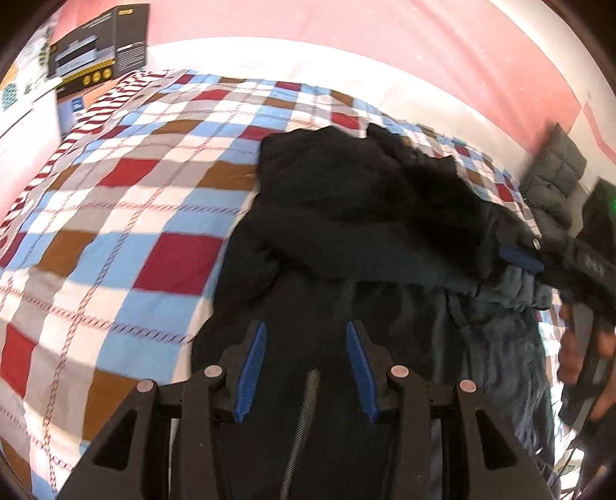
**Question:** Point column 289, row 72 or point column 351, row 222: which one is nearer the camera?
**Answer:** point column 351, row 222

**Question:** Please report the distance between the lens and point column 387, row 343. I need it in cm.
**Answer:** 17.4

**Question:** What's the z-distance of point column 321, row 174 from the camera (cm)?
**Answer:** 22.2

**Question:** what depth is point column 121, row 245 at
I need it in cm.
**Answer:** 19.1

**Question:** Between point column 289, row 72 and point column 321, row 174, how far is it (cm)?
**Answer:** 56.1

**Question:** Please tell me the depth of point column 221, row 180 as seen from the camera. I need it in cm.
**Answer:** 28.1

**Question:** How far into the scene is point column 288, row 275, counting from the camera (cm)?
**Answer:** 19.4

**Question:** What is the direct line distance between point column 387, row 343 and point column 221, row 180 (cm)?
**Answer:** 26.6

